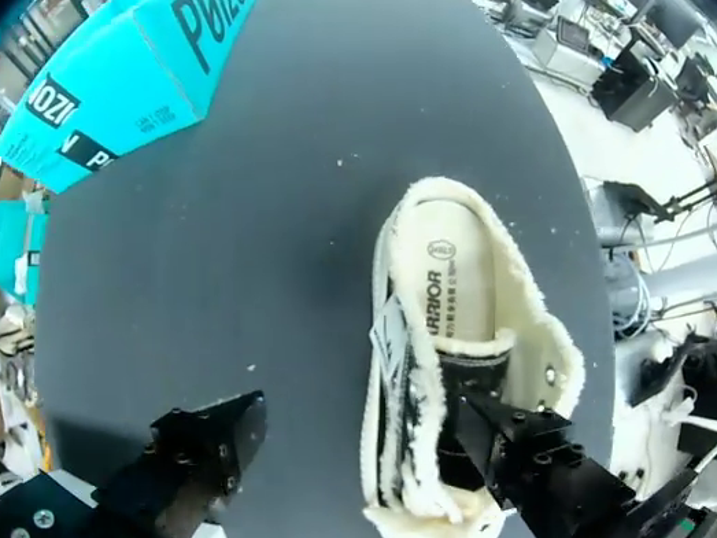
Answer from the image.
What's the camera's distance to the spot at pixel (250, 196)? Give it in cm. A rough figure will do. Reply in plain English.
The depth of the spot at pixel (250, 196) is 22cm.
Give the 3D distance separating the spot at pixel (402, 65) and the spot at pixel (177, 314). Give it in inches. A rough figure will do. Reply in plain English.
The estimated distance from the spot at pixel (177, 314) to the spot at pixel (402, 65) is 13in.
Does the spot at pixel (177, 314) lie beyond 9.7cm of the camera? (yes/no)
yes
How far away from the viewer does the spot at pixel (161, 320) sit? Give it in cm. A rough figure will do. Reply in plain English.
The distance between the lens and the spot at pixel (161, 320) is 20cm.
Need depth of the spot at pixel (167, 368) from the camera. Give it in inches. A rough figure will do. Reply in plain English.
The spot at pixel (167, 368) lies at roughly 7in from the camera.
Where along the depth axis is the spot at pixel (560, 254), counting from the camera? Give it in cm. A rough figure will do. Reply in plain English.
Measured from the camera, the spot at pixel (560, 254) is 21cm away.
